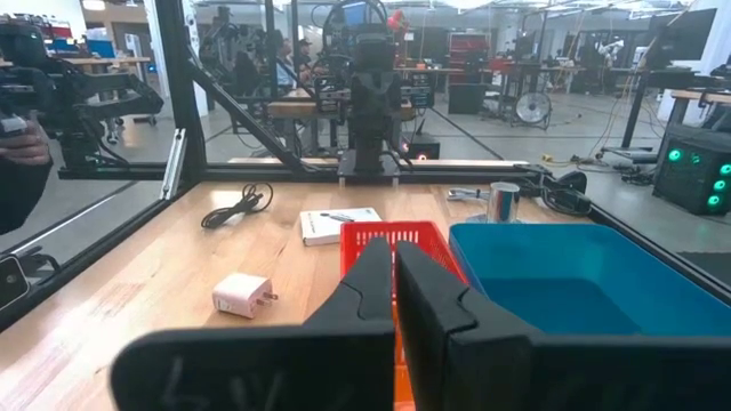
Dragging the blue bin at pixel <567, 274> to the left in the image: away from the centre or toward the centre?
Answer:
toward the centre
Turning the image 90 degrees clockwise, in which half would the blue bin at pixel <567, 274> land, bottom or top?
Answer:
bottom
